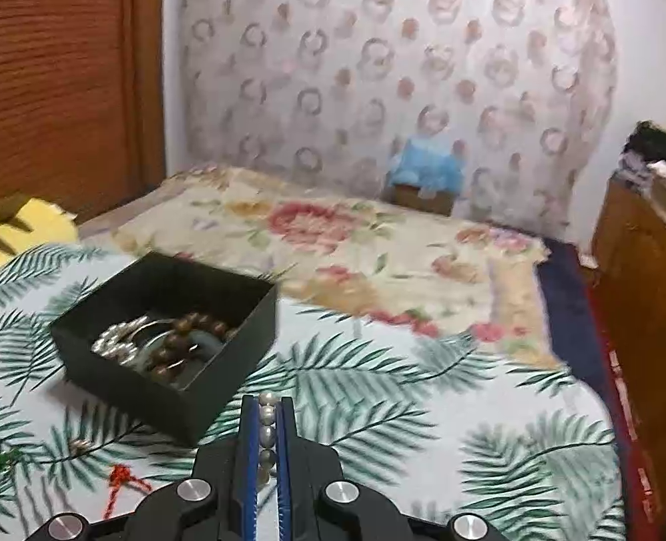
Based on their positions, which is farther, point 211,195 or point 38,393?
point 211,195

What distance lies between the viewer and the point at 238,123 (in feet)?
7.08

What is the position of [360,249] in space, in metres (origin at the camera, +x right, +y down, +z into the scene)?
(0.078, -0.058, 1.149)

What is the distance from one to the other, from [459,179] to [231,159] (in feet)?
4.12

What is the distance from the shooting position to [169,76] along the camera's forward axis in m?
2.04

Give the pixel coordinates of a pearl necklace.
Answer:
[267,435]

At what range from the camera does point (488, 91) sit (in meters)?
1.79

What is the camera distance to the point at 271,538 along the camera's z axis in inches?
7.51

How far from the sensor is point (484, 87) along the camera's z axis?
179.0cm

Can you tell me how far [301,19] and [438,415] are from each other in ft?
6.84

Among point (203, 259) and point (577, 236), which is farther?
point (577, 236)

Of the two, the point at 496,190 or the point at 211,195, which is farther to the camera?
the point at 496,190

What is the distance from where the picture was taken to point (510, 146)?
186.0 centimetres

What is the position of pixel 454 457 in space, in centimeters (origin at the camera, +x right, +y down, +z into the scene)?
(8.7, 12.4, 25.2)

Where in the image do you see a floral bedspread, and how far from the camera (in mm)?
(336,253), 1112 mm

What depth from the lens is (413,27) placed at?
1742mm

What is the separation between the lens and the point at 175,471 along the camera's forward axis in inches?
8.63

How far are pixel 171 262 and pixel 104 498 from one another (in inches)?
8.01

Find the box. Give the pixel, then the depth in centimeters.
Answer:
(169, 345), 28.0 centimeters

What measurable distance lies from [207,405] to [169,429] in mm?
32
